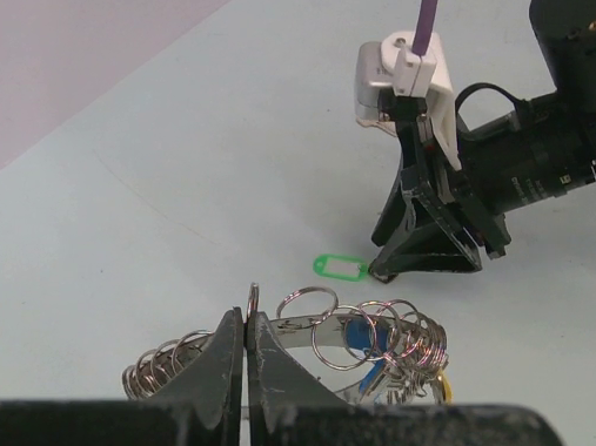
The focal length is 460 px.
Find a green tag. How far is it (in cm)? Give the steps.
Location: (345, 268)
Endpoints: (314, 263), (365, 271)
Span in the image = √((365 − 314)² + (271 − 263)²) = 52 px
Real span ≈ 4.6 cm
Distance = focal length × real span / span in the image = 460 × 4.6 / 52 = 40.7 cm
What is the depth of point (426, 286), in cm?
38.3
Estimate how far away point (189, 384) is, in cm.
8.7
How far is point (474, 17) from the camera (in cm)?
53.5
